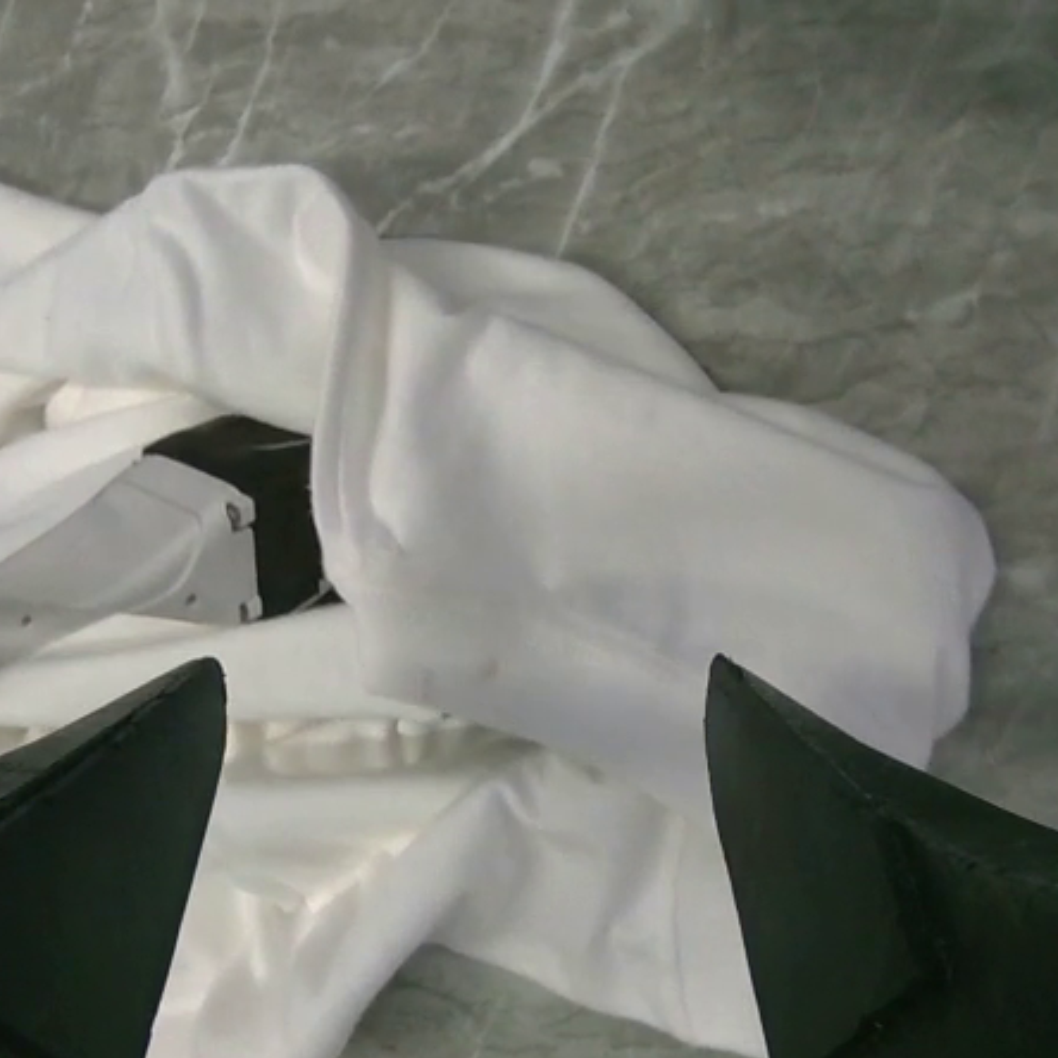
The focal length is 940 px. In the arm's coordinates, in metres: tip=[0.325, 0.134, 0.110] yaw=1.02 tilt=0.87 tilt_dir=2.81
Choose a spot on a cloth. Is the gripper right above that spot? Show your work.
Cloth: pixel (561, 523)
Where the gripper would land: (530, 645)
Offset right in the image ≈ 0.005 m
Offset up in the image ≈ 0.026 m
Image right, in the arm's axes = (cos(yaw), sin(yaw)) = (cos(1.02), sin(1.02)) = (0.523, 0.852)
Image up, in the arm's axes = (-sin(yaw), cos(yaw)) = (-0.852, 0.523)
Move = offset right * image right + offset up * image up = 0.005 * (0.523, 0.852) + 0.026 * (-0.852, 0.523) = (-0.020, 0.018) m
Goal = tip + move = (0.325, 0.134) + (-0.020, 0.018) = (0.305, 0.152) m
Distance to move = sqrt((-0.020)^2 + 0.018^2) = 0.027 m
Lined up (within 0.02 m)? 0.027 >= 0.02, so no
